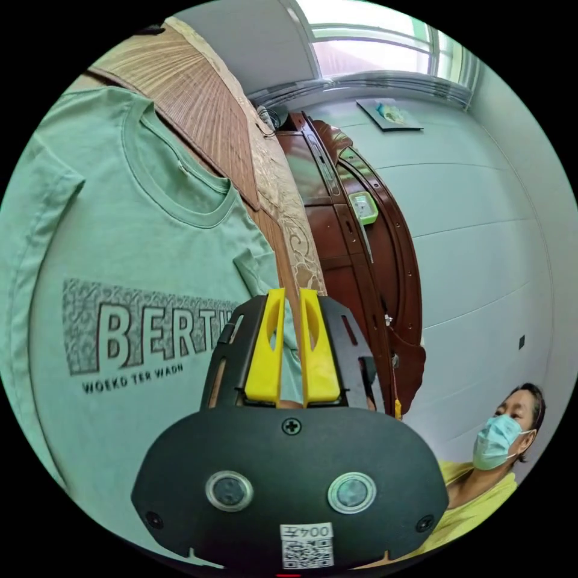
distance between the surface at (x=340, y=246) and the surface at (x=226, y=314) (cm)	83.5
the surface at (x=226, y=314) vs the surface at (x=415, y=220) closest	surface at (x=226, y=314)
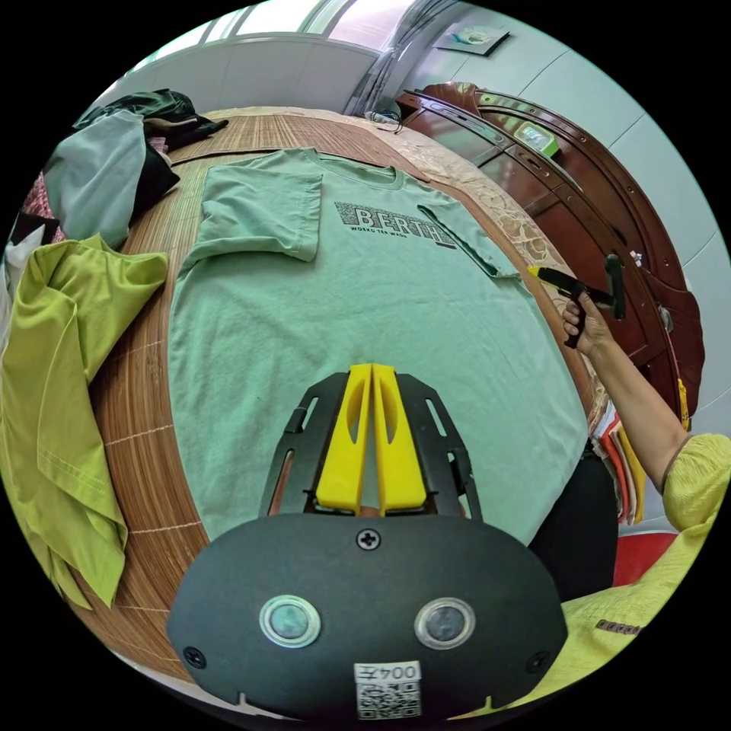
distance between the surface at (x=467, y=237) and the surface at (x=321, y=279) (cm)	42.9
the surface at (x=246, y=279) vs the surface at (x=214, y=340) closest	surface at (x=214, y=340)
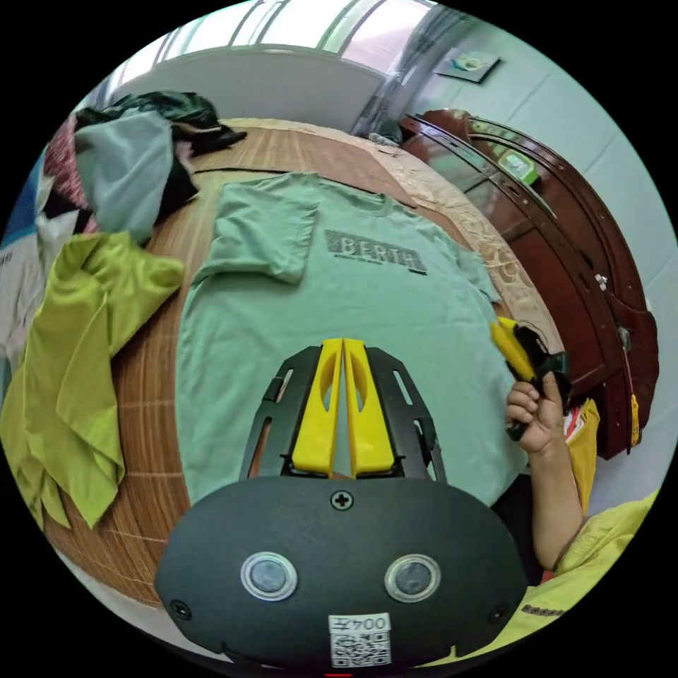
distance between the surface at (x=346, y=253) and the surface at (x=228, y=247) (cm)	20.9
the surface at (x=346, y=253) vs the surface at (x=184, y=314) closest	surface at (x=184, y=314)
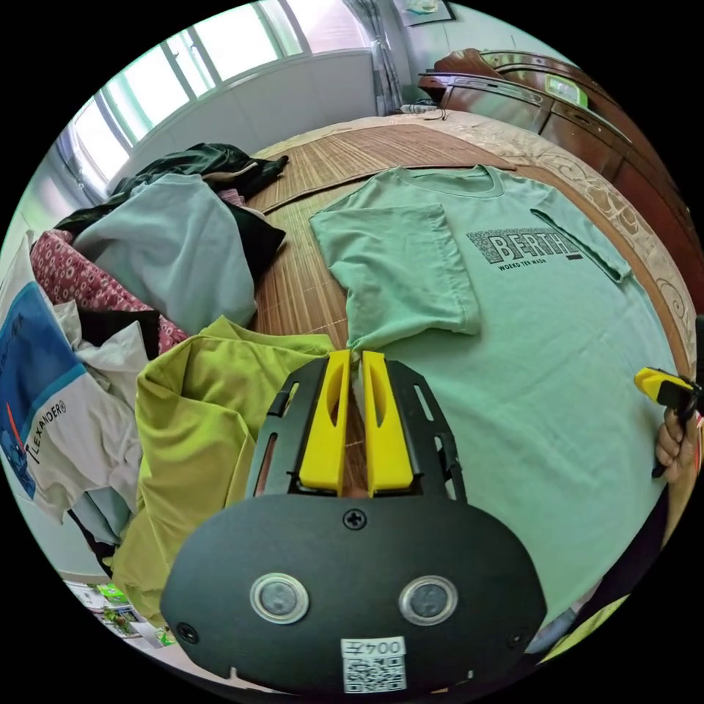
distance between the surface at (x=322, y=435) and the surface at (x=512, y=259) (cm)	34.1
the surface at (x=308, y=206) vs the surface at (x=327, y=463) closest	surface at (x=327, y=463)
